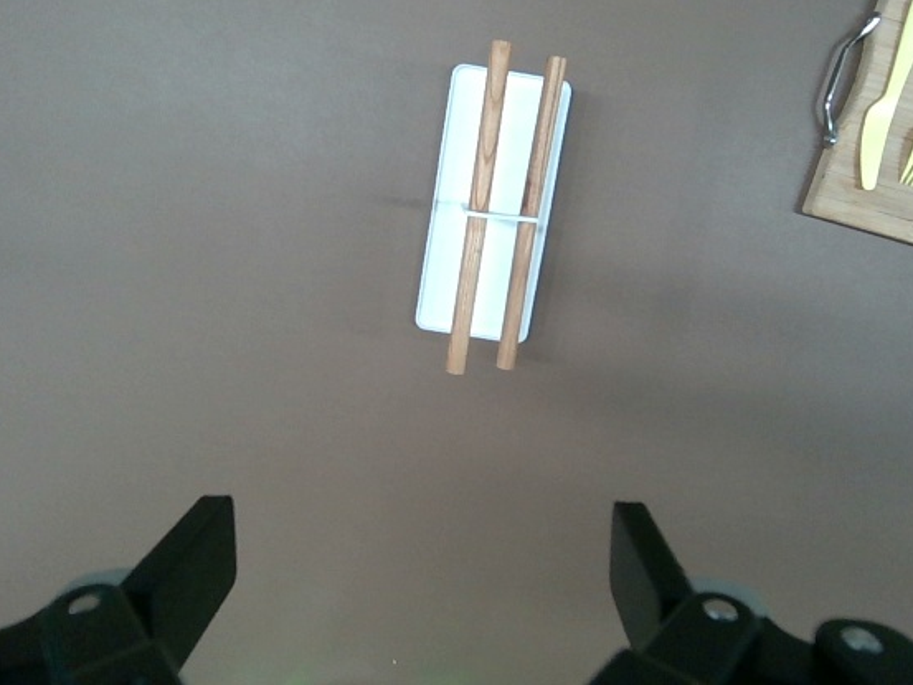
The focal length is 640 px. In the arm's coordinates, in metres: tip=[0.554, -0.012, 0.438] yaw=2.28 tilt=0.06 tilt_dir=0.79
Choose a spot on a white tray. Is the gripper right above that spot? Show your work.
White tray: at (446, 235)
Where the gripper would land: (448, 315)
Error right in the picture: about -0.003 m
Error up in the picture: about 0.055 m
Picture right, in the arm's axes = (cos(yaw), sin(yaw)) = (cos(2.28), sin(2.28)) = (-0.651, 0.759)
Picture up, in the arm's axes = (-sin(yaw), cos(yaw)) = (-0.759, -0.651)
Move = error right * picture right + error up * picture up = -0.003 * (-0.651, 0.759) + 0.055 * (-0.759, -0.651) = (-0.040, -0.038) m
New position = tip + move = (0.554, -0.012) + (-0.040, -0.038) = (0.514, -0.050) m
Length of the move = sqrt((-0.040)^2 + (-0.038)^2) = 0.055 m
Lined up (within 0.02 m)? 0.055 >= 0.02, so no
